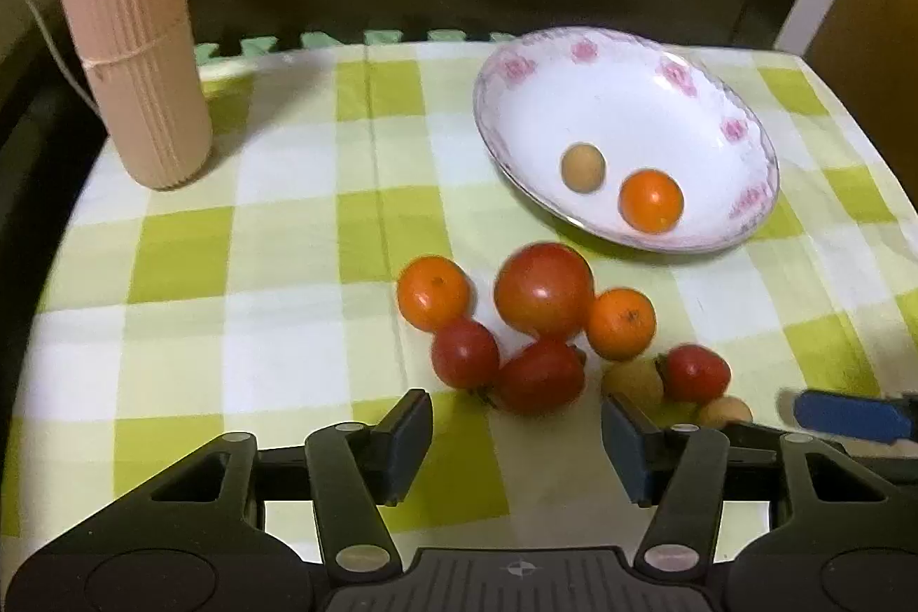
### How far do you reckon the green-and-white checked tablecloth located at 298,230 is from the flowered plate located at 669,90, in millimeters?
253

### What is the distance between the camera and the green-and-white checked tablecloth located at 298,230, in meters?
0.243

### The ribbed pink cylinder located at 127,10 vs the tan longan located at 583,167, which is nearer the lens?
ribbed pink cylinder

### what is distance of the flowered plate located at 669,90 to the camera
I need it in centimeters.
33.1

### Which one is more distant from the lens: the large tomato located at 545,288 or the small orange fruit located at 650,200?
small orange fruit

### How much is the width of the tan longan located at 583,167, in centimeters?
2.3

